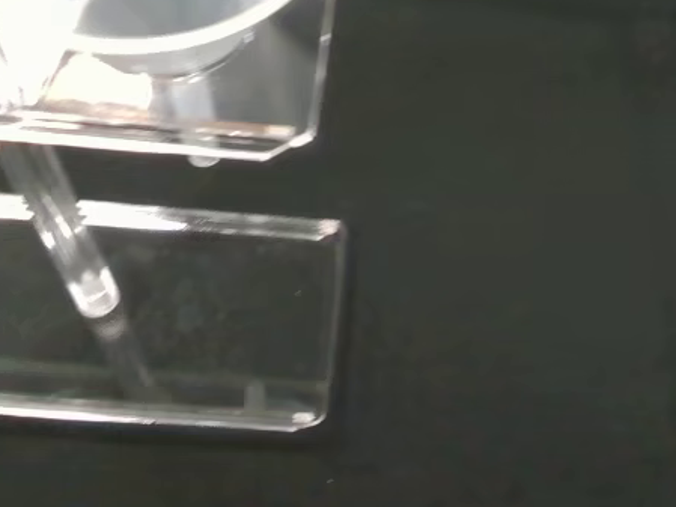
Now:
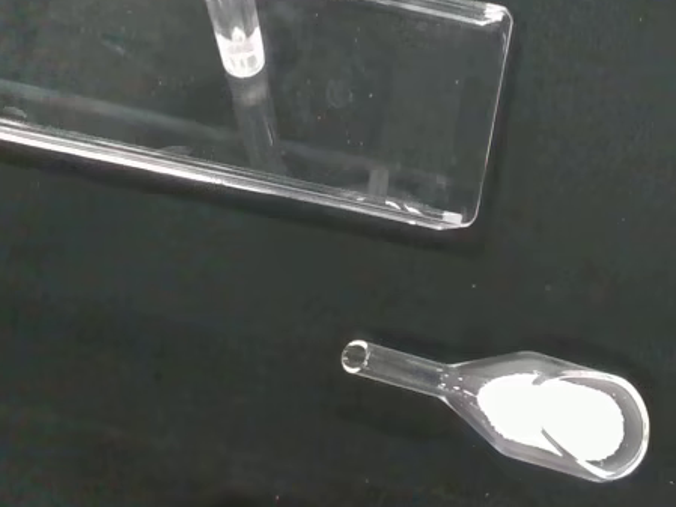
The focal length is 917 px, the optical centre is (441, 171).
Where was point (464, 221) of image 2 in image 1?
[314, 420]
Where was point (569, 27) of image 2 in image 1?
[398, 230]
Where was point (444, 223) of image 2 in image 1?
[297, 424]
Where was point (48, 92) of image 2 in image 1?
out of view
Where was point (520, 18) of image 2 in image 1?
[354, 227]
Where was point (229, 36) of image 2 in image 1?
[79, 281]
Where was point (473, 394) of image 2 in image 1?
out of view
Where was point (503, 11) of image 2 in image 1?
[337, 224]
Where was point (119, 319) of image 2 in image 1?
out of view
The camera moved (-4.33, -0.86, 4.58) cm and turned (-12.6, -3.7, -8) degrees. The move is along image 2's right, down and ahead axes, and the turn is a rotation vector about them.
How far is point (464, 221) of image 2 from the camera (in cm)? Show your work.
Same point in image 1: (314, 420)
Lens distortion: small
Corrected for the turn = (314, 420) rotated by (12.6, 3.7, 8) degrees = (359, 197)
Shift in x = 359 - 464 = -105 px
Pixels from centre = 359 - 441 = -82 px
Depth = (focal length * move right - pixels from centre * move ahead) / shift = (917 * (-4.33) - (-82) * 4.58) / (-105) = (-3970.61 - (-375.56)) / (-105) = -3595.05 / (-105) = 34.2 cm
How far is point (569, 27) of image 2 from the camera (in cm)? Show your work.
Same point in image 1: (398, 230)
Lens distortion: small
Corrected for the turn = (398, 230) rotated by (12.6, 3.7, 8) degrees = (464, 25)
Shift in x = 464 - 569 = -105 px
Pixels from centre = 464 - 441 = 23 px
Depth = (focal length * move right - pixels from centre * move ahead) / shift = (917 * (-4.33) - 23 * 4.58) / (-105) = (-3970.61 - 105.34) / (-105) = -4075.95 / (-105) = 38.8 cm
